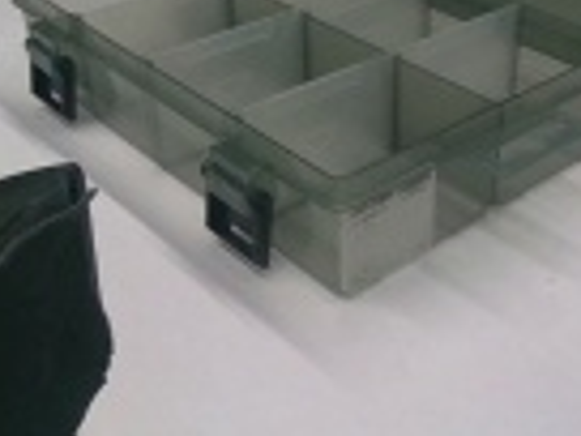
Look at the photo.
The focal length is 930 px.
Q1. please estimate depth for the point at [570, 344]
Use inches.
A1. approx. 10 inches

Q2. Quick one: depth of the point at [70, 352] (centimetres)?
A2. approx. 9 centimetres

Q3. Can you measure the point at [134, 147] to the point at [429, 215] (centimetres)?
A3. approx. 12 centimetres

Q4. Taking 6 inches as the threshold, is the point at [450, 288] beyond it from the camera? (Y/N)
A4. Y

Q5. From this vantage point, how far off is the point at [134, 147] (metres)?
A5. approx. 0.34 metres

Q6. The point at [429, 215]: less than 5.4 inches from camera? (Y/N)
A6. N

